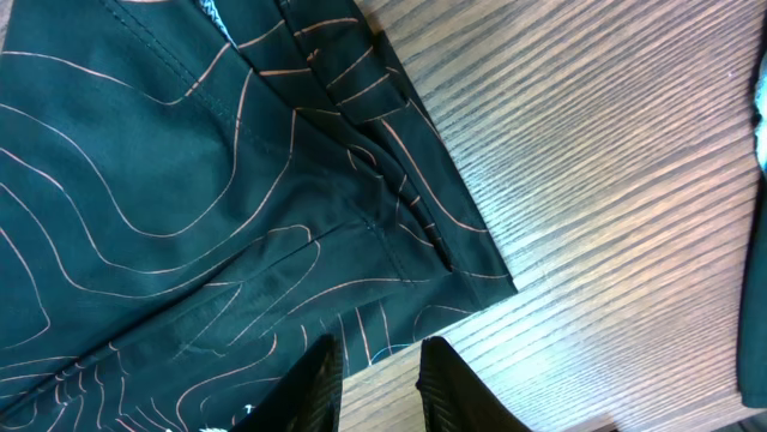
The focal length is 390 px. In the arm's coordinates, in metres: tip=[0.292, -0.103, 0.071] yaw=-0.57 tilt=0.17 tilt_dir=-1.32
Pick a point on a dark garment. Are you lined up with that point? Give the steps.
Dark garment: at (241, 215)
Where the gripper would land: (358, 210)
Error right in the image ≈ -0.045 m
Error up in the image ≈ 0.001 m
Image right, in the arm's axes = (cos(yaw), sin(yaw)) = (cos(-0.57), sin(-0.57)) = (0.842, -0.540)
Image up, in the arm's axes = (-sin(yaw), cos(yaw)) = (0.540, 0.842)
Move = error right × image right + error up × image up = -0.045 × (0.842, -0.540) + 0.001 × (0.540, 0.842) = (-0.037, 0.025) m
Goal = tip + move = (0.292, -0.103) + (-0.037, 0.025) = (0.255, -0.078) m
Length of the move = √((-0.037)² + 0.025²) = 0.045 m
Lined up (within 0.02 m)? 0.045 ≥ 0.02, so no
